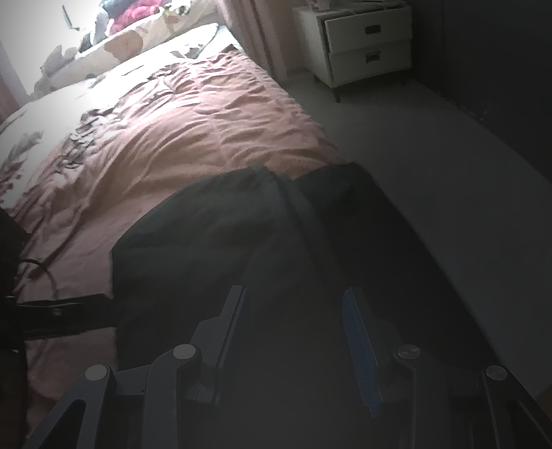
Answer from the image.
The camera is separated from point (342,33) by 45.4 inches.
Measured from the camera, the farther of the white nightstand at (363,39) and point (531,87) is the white nightstand at (363,39).
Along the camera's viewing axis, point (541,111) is 29.9 inches out.
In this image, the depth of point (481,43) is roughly 35.1 inches.
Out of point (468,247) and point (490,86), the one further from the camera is point (490,86).
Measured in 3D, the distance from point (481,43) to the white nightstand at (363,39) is 21.7 inches.
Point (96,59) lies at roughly 53.0 inches from the camera.
